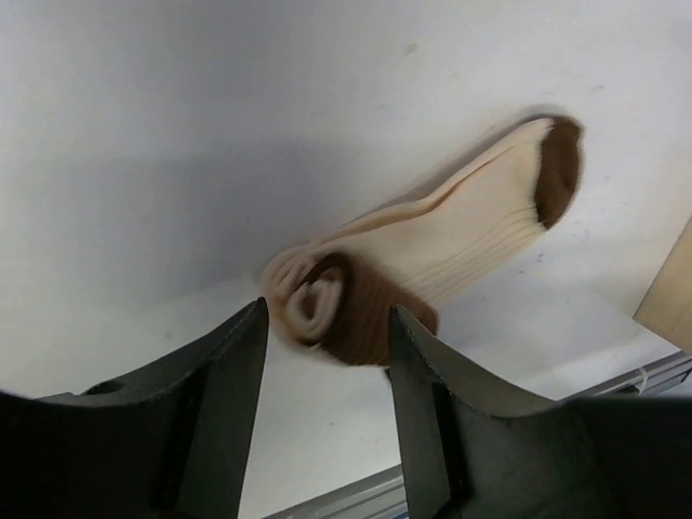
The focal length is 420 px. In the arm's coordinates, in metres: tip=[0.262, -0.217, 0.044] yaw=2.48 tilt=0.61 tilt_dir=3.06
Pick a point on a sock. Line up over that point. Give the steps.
Sock: pixel (434, 243)
Spot straight below the gripper: (292, 271)
Offset right in the picture ≈ 0.073 m
Offset up in the picture ≈ -0.007 m (measured in the arm's xy plane; from this camera angle, the point appears above the landing spot)
Picture right, in the arm's axes = (cos(yaw), sin(yaw)) = (cos(2.48), sin(2.48)) = (-0.789, 0.614)
Picture up, in the arm's axes = (-sin(yaw), cos(yaw)) = (-0.614, -0.789)
Move = offset right × picture right + offset up × picture up = 0.073 × (-0.789, 0.614) + (-0.007) × (-0.614, -0.789) = (-0.053, 0.050) m
Target = tip + move = (0.262, -0.217) + (-0.053, 0.050) = (0.209, -0.167) m
Length of the move = √((-0.053)² + 0.050²) = 0.073 m
Lined up to begin with (within 0.02 m)? 0.073 ≥ 0.02, so no
